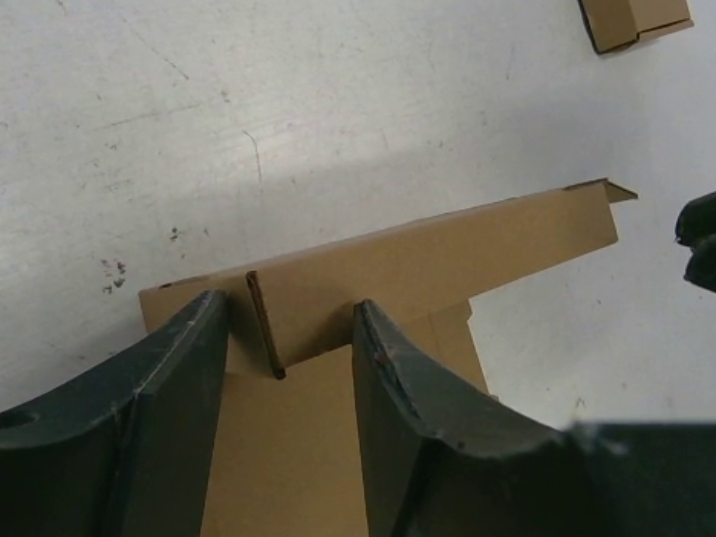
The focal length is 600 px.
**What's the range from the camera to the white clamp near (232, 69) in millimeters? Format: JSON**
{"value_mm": null}

